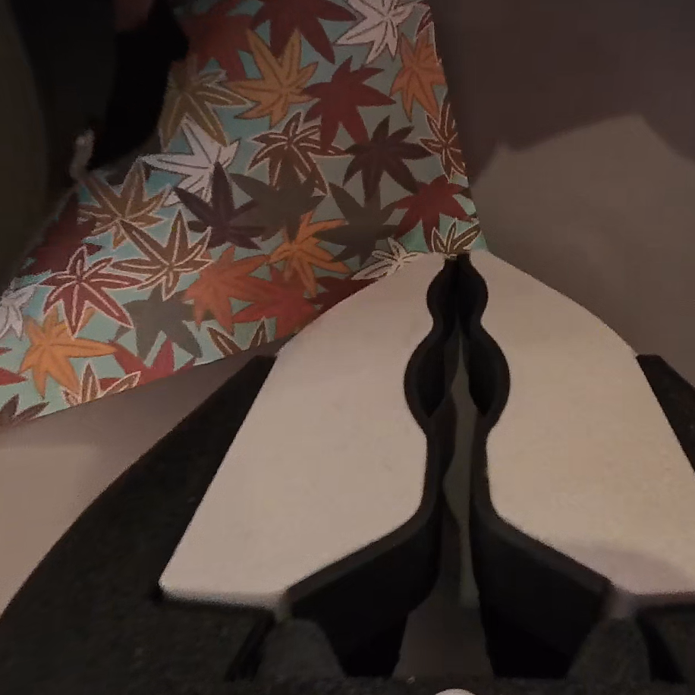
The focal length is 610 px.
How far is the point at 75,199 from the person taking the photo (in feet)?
0.47

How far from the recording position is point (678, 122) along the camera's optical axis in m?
0.14

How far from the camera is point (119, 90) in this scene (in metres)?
0.10

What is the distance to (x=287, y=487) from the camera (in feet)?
0.26

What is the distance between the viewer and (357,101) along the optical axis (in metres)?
0.14

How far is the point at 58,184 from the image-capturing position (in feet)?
0.24

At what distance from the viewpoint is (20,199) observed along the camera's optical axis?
0.07 m

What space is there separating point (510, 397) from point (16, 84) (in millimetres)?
65

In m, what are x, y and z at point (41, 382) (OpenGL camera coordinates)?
(-0.061, -0.006, -0.144)

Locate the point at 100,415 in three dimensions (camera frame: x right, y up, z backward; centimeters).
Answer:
(-4.9, -1.3, -14.4)

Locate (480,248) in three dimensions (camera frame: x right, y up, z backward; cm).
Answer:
(3.4, 2.5, -14.4)

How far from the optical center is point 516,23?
0.480 ft

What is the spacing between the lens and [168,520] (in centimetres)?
7.7
